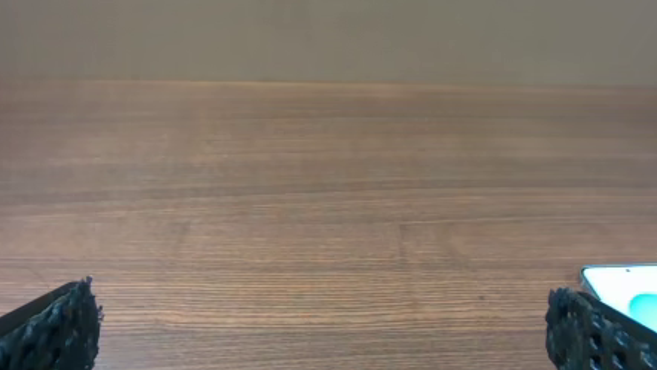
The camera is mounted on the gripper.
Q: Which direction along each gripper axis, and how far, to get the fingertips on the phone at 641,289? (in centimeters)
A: Right: 20.9 cm, down: 16.0 cm, forward: 17.6 cm
